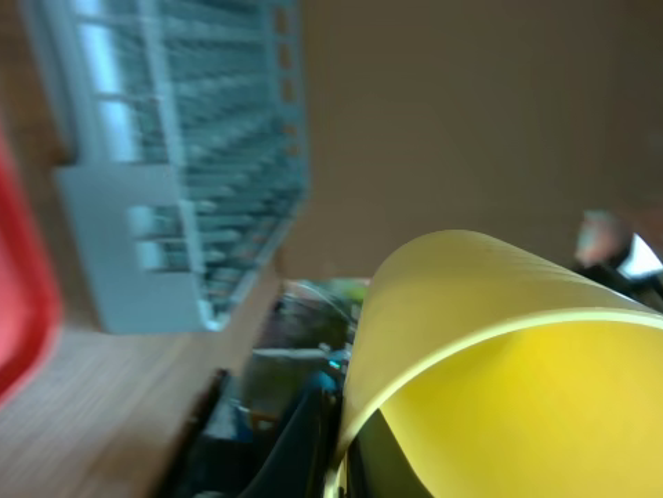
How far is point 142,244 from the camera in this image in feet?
1.255

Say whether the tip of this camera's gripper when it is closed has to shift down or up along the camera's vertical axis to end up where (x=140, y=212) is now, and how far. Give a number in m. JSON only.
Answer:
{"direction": "up", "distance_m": 0.064}

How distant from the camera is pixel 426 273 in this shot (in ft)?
0.366

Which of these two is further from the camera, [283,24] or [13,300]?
[283,24]

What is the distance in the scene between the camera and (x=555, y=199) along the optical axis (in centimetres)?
89.0

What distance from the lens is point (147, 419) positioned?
0.493 m

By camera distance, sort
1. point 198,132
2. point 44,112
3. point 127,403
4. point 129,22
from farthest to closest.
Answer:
point 198,132 → point 127,403 → point 44,112 → point 129,22

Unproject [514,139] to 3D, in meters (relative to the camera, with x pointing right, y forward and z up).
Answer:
(0.354, 0.855, 0.212)

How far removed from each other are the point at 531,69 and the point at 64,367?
84.2 centimetres

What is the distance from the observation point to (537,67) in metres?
0.801

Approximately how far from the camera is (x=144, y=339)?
48.6cm

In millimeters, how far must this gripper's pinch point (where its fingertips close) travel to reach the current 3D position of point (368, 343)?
15

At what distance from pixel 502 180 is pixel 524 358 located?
825mm

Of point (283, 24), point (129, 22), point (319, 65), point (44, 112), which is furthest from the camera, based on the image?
point (319, 65)

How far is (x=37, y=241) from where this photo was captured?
34.3cm

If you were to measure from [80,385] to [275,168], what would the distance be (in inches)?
16.49

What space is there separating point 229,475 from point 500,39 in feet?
2.683

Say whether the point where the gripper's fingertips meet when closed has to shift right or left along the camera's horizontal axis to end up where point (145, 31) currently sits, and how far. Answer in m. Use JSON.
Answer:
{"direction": "left", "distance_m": 0.130}

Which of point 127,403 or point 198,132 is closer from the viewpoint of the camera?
point 127,403

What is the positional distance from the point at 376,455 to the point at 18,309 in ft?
1.144

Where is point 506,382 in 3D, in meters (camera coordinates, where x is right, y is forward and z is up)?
(0.054, 0.138, -0.042)

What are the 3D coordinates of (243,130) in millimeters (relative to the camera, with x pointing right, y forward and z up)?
(-121, 624, 164)

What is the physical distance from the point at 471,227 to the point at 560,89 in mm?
306

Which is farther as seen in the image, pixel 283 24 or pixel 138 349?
pixel 283 24

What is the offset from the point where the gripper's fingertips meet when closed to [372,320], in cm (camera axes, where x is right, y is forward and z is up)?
(0.9, 1.6, 1.6)

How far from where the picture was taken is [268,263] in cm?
94.7

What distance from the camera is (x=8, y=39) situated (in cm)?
31.8
